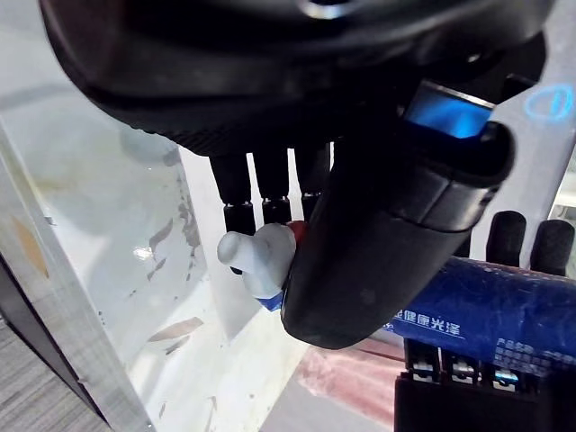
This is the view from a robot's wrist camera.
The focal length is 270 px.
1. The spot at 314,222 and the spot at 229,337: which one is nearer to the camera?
The spot at 314,222 is closer to the camera.
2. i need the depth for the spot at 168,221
The camera is 22.1 centimetres from the spot at 168,221.
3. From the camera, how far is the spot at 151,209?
It's about 20.4 centimetres away.
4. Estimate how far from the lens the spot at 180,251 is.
Somewhere near 23.8 centimetres.
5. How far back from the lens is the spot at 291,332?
Looks like 9.7 centimetres.
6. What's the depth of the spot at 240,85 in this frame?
Roughly 5.3 centimetres from the viewpoint.
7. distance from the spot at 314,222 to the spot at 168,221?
18.5 centimetres
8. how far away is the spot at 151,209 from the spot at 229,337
Straight line: 20.1 centimetres.
